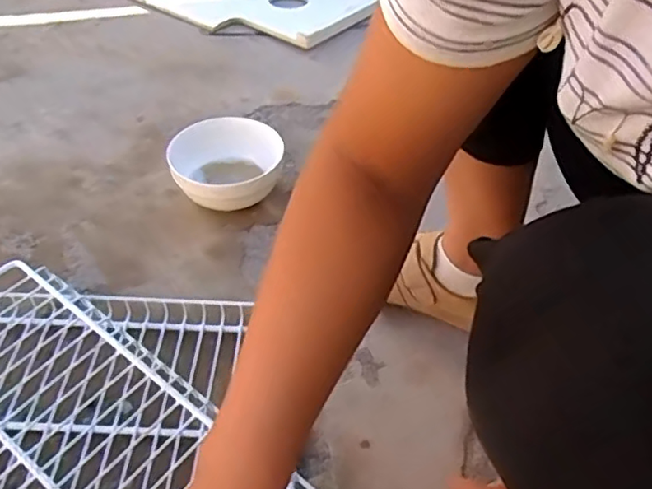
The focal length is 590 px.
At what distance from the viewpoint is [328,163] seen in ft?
1.095

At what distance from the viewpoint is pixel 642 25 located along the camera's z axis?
0.190m

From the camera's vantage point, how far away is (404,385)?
596 mm

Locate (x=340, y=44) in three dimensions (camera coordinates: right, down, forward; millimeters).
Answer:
(26, -361, 1067)

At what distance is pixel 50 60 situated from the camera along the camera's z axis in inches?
39.22

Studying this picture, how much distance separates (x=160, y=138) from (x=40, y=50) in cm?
35.5

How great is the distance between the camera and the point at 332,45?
1.069m

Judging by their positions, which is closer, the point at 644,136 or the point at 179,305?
the point at 644,136

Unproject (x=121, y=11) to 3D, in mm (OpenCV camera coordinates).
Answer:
(-394, -450, 1142)

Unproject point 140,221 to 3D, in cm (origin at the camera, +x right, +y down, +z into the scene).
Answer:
(-23.3, -2.9, 74.4)

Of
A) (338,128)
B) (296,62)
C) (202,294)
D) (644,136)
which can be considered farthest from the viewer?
(296,62)

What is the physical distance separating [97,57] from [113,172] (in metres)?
0.322

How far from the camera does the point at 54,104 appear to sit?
0.901 metres

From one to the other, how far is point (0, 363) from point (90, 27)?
75.7cm

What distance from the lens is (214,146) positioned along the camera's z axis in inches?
30.45

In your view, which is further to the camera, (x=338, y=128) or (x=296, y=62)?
(x=296, y=62)

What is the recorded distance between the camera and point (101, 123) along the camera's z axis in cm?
88.4

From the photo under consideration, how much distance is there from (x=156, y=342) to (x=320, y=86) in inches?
20.89

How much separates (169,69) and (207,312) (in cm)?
52.7

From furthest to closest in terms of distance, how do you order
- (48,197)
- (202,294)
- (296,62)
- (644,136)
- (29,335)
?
(296,62)
(48,197)
(202,294)
(29,335)
(644,136)

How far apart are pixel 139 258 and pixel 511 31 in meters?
0.542

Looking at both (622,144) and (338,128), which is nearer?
(622,144)

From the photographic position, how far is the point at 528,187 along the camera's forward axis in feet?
1.698
